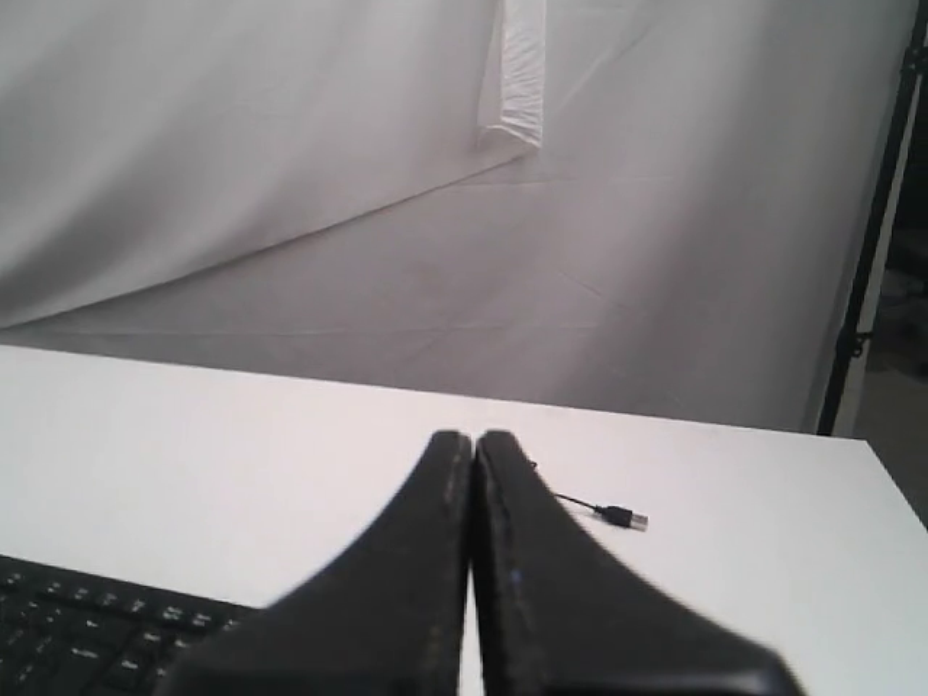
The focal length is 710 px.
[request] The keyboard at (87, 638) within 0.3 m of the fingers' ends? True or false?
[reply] false
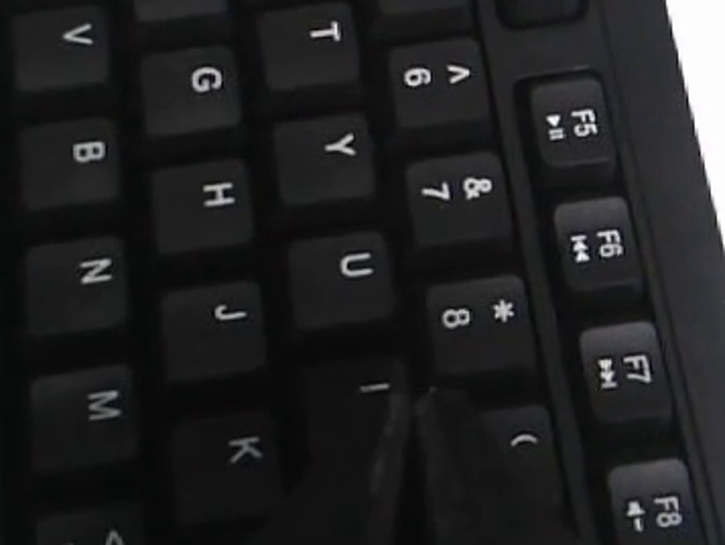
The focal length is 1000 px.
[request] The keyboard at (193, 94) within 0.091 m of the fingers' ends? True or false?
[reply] true
